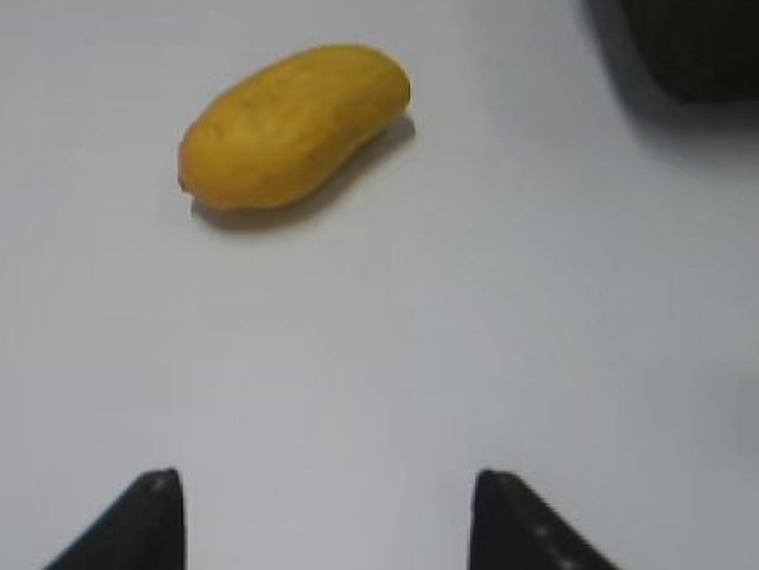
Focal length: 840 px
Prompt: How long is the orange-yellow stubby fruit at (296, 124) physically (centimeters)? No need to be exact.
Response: Around 11 cm, longest side.

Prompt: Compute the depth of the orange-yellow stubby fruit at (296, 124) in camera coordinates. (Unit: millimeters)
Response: The camera is 357 mm from the orange-yellow stubby fruit at (296, 124).

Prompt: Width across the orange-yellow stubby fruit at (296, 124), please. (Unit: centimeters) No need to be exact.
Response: Roughly 6 cm.

